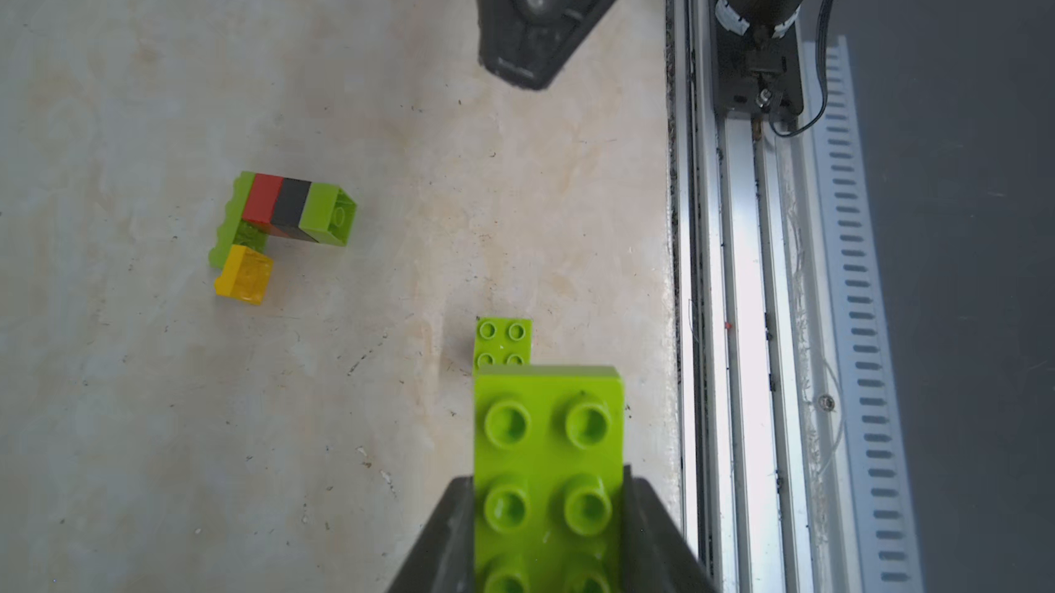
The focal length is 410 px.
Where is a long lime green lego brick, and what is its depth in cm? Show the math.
Location: (549, 413)
Edges: (474, 483), (621, 484)
Apparent size = sqrt((621 - 474)^2 + (484 - 483)^2) = 147 px
Actual size: about 2.8 cm
Distance = focal length * actual size / apparent size = 410 * 2.8 / 147 = 7.8 cm
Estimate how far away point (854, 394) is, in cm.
28.3
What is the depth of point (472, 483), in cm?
8.7
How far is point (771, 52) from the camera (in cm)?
34.2
